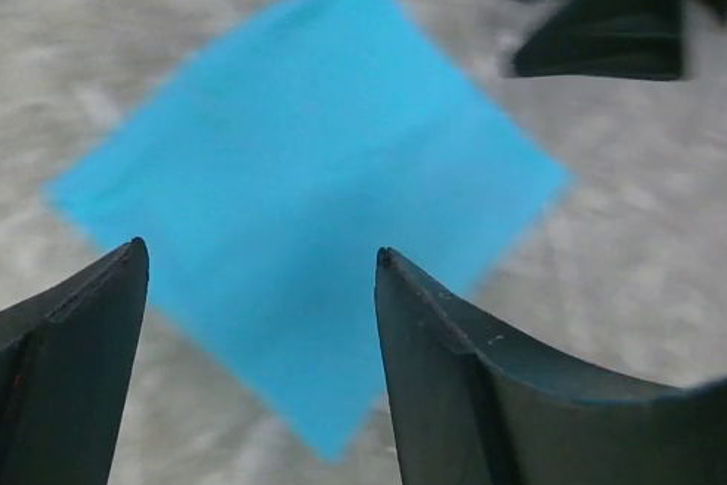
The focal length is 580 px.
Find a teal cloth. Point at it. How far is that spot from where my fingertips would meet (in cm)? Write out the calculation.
Where the fingertips would meet: pixel (260, 259), depth ≈ 14.9 cm
Teal cloth: pixel (319, 138), depth ≈ 36.3 cm
Ahead = object depth − fingertip depth = 36.3 − 14.9 = 21.4 cm
Right of the fingertips ≈ 2.9 cm
Down from the fingertips ≈ -5.0 cm
Straight-line distance = √(ahead² + right² + down²) = √(21.4² + 2.9² + (-5.0)²) = 22.2 cm
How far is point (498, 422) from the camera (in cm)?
6.5
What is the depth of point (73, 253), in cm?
32.3
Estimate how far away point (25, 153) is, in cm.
32.8
